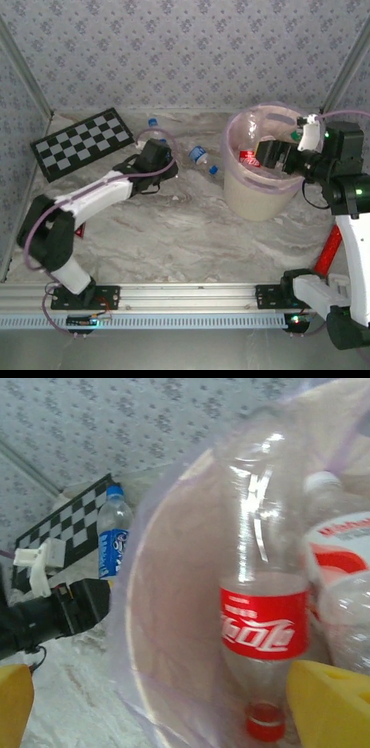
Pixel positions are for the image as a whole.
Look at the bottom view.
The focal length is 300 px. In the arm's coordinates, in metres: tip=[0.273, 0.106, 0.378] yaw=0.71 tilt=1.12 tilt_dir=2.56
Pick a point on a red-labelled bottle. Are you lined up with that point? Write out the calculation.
Red-labelled bottle: at (263, 625)
Where the gripper would land if lowered vertically: (284, 728)
Error right in the image ≈ 0.015 m, ignoring height (the point only appears left of the landing spot because of the viewpoint)
Error up in the image ≈ 0.053 m
Image right, in the arm's axes = (cos(yaw), sin(yaw)) = (cos(0.71), sin(0.71)) = (0.758, 0.652)
Image up, in the arm's axes = (-sin(yaw), cos(yaw)) = (-0.652, 0.758)
Move = error right · image right + error up · image up = 0.015 · (0.758, 0.652) + 0.053 · (-0.652, 0.758) = (-0.023, 0.050) m
New position = tip + move = (0.273, 0.106) + (-0.023, 0.050) = (0.250, 0.156) m
Length of the move = √((-0.023)² + 0.050²) = 0.055 m
Lined up (within 0.02 m)? 0.055 ≥ 0.02, so no
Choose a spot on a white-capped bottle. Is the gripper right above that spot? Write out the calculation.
White-capped bottle: at (352, 543)
Where the gripper would land if lowered vertically: (284, 728)
Error right in the image ≈ 0.080 m
Error up in the image ≈ 0.090 m
Image right, in the arm's axes = (cos(yaw), sin(yaw)) = (cos(0.71), sin(0.71)) = (0.758, 0.652)
Image up, in the arm's axes = (-sin(yaw), cos(yaw)) = (-0.652, 0.758)
Move = error right · image right + error up · image up = 0.080 · (0.758, 0.652) + 0.090 · (-0.652, 0.758) = (0.002, 0.120) m
New position = tip + move = (0.273, 0.106) + (0.002, 0.120) = (0.275, 0.226) m
Length of the move = √(0.002² + 0.120²) = 0.120 m
Lined up (within 0.02 m)? 0.120 ≥ 0.02, so no
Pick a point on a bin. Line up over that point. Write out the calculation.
Bin: at (141, 633)
Where the gripper would land if lowered vertically: (284, 728)
Error right in the image ≈ -0.056 m
Error up in the image ≈ 0.051 m
Image right, in the arm's axes = (cos(yaw), sin(yaw)) = (cos(0.71), sin(0.71)) = (0.758, 0.652)
Image up, in the arm's axes = (-sin(yaw), cos(yaw)) = (-0.652, 0.758)
Move = error right · image right + error up · image up = -0.056 · (0.758, 0.652) + 0.051 · (-0.652, 0.758) = (-0.076, 0.002) m
New position = tip + move = (0.273, 0.106) + (-0.076, 0.002) = (0.197, 0.108) m
Length of the move = √((-0.076)² + 0.002²) = 0.076 m
Lined up already (within 0.02 m)? 0.076 ≥ 0.02, so no
